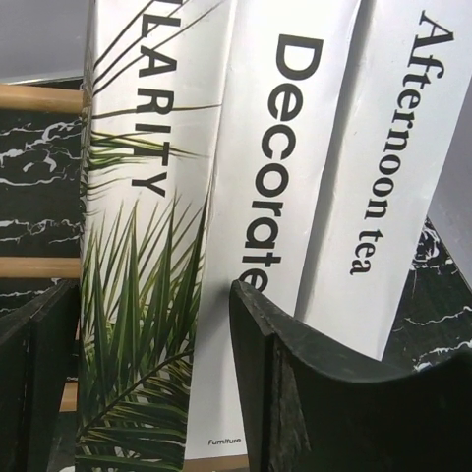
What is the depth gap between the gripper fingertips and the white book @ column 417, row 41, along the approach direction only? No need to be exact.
5cm
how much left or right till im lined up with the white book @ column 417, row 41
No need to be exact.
9cm to the right
